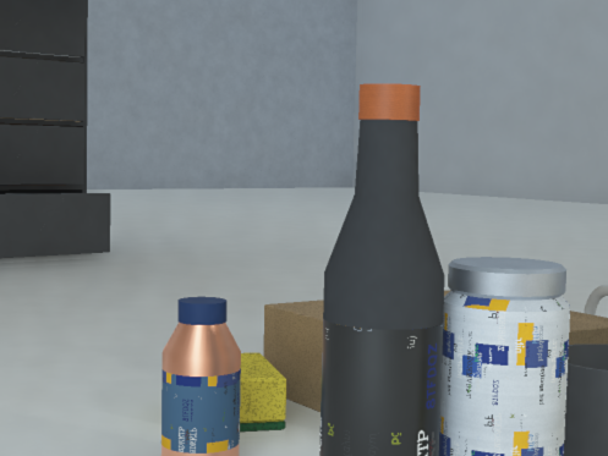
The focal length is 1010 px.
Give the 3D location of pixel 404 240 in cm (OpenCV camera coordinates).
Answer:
(4.8, 0.6, 48.1)

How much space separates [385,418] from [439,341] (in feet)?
0.15

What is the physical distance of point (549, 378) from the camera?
491 millimetres

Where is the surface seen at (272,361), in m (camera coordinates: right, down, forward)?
(-0.026, 0.108, 0.821)

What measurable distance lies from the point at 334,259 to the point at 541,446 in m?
0.14

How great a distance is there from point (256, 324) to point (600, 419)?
1.994 feet

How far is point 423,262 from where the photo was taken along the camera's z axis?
1.584ft

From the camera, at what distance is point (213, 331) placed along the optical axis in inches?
24.13

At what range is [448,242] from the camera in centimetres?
222.2

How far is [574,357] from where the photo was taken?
641 millimetres

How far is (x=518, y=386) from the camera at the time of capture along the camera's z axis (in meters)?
0.49

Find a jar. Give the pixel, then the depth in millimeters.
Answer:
[503, 393], 487 millimeters

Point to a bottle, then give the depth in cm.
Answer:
(382,333), 47.6 cm

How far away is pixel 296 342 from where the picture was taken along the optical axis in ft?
2.59

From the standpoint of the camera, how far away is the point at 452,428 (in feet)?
1.65

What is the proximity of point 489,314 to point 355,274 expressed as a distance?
0.225 feet
